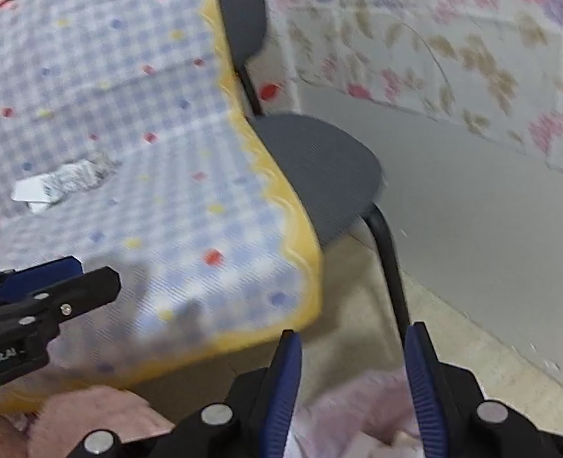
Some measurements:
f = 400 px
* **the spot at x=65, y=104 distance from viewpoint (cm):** 54
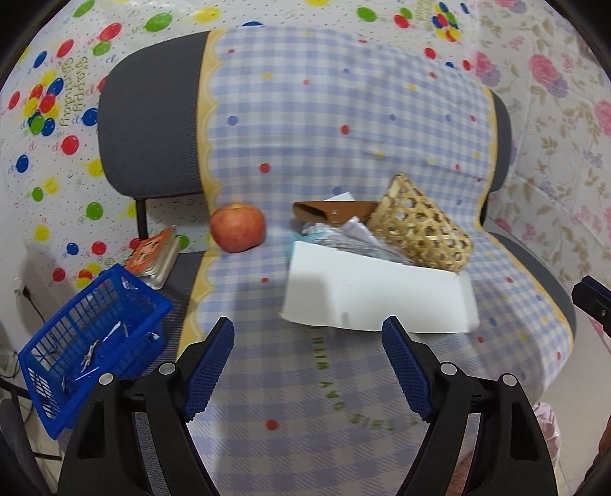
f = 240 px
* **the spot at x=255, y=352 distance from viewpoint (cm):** 20
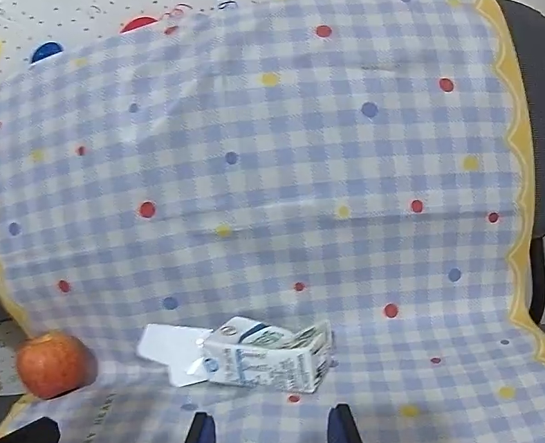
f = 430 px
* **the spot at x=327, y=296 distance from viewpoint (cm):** 42
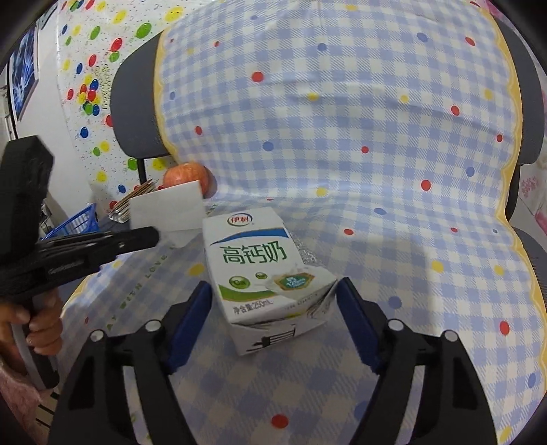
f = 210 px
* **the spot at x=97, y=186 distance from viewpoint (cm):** 59
